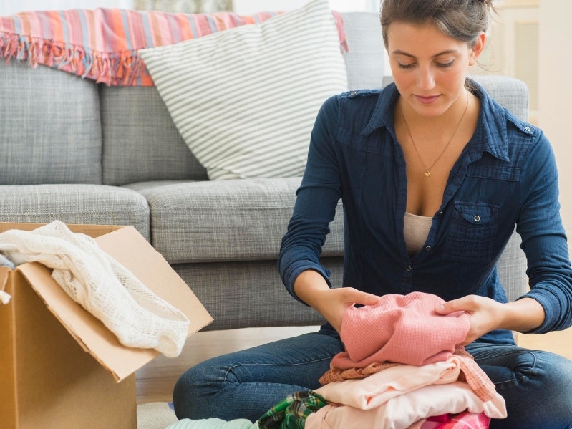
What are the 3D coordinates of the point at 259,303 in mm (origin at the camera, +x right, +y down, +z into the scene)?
(-56, 186, 1699)

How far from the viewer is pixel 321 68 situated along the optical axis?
214cm

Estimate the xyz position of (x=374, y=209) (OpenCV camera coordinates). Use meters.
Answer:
(0.15, -0.01, 1.34)

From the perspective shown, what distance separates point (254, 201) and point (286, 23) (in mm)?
711

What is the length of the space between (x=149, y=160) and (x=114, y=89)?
0.22 metres

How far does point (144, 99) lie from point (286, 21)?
1.45 ft

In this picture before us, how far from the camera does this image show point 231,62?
2.14 metres

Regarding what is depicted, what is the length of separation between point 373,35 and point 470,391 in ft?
4.90

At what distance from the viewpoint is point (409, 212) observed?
4.37 feet

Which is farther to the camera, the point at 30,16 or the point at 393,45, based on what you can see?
the point at 30,16

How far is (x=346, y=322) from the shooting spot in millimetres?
1082

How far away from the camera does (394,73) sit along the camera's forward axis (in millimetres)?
1249

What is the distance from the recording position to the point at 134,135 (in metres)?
2.19

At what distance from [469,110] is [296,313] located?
61 centimetres

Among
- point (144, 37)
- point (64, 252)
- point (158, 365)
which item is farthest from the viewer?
point (144, 37)

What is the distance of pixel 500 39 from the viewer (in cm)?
486

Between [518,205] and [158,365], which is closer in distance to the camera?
[518,205]

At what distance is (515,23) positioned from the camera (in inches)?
189

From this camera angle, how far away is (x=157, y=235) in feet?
5.45

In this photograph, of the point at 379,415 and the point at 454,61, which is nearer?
the point at 379,415

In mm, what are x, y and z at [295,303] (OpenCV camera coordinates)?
(20, 188, 1718)

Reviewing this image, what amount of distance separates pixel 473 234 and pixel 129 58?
1242 millimetres

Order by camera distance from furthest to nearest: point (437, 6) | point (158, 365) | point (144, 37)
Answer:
point (144, 37)
point (158, 365)
point (437, 6)
